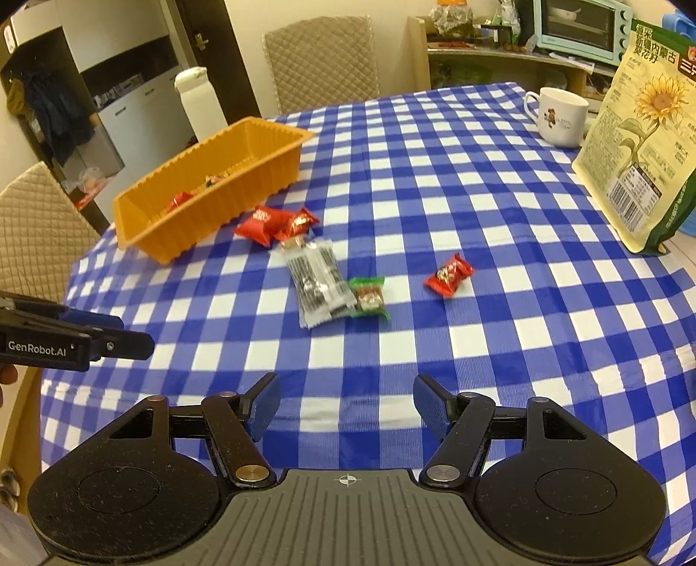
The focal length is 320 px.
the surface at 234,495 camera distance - 0.050 meters
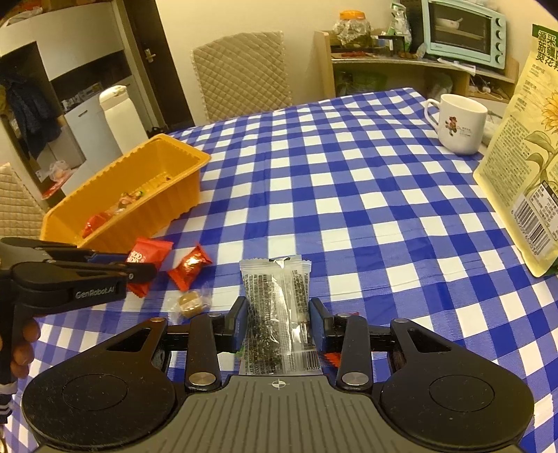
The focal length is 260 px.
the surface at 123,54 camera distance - 2.004 meters
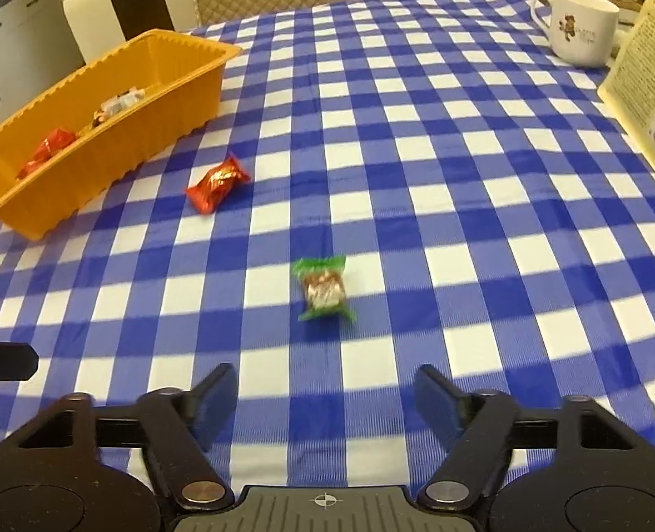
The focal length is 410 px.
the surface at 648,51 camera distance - 0.261 meters
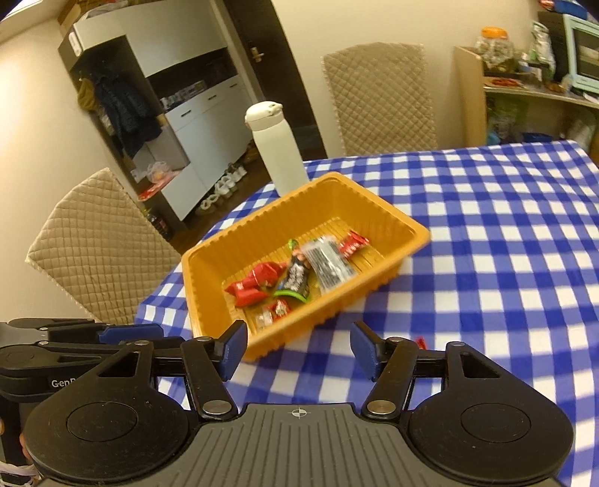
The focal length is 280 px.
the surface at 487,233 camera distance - 0.320 meters
